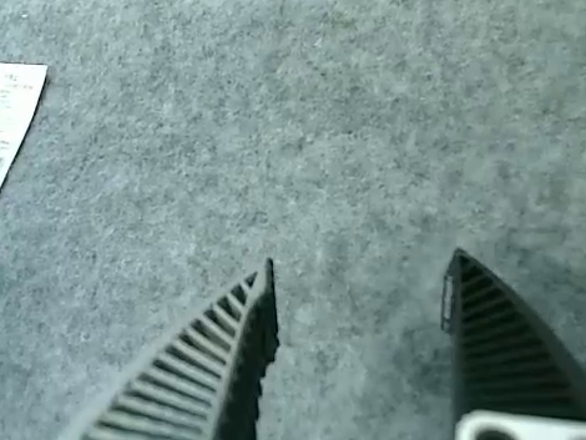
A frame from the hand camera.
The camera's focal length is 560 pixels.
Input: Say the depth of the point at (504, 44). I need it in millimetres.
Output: 157 mm
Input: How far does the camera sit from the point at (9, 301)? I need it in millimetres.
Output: 213 mm
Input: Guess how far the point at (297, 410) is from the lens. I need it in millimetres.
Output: 153 mm
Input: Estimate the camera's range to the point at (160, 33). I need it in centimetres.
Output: 21.8 cm
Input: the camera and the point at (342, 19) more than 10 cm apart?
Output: Yes
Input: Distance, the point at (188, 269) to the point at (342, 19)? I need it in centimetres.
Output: 9.6 cm
